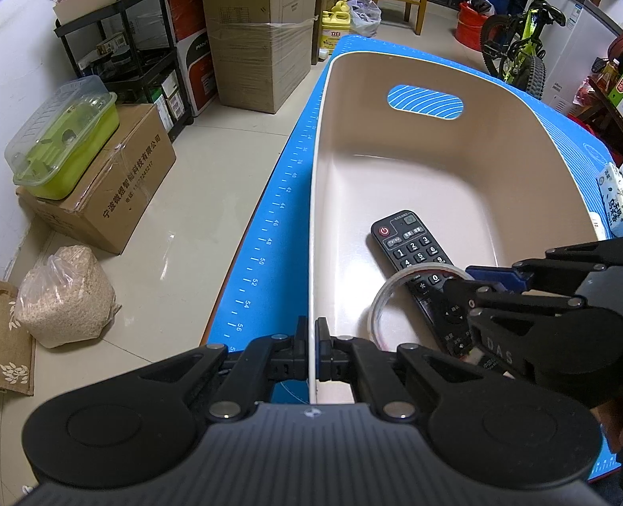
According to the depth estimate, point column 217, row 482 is 3.6 cm from the camera.
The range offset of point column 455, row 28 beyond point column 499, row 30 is 50.5 cm.
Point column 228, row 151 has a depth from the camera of 92.0 cm.
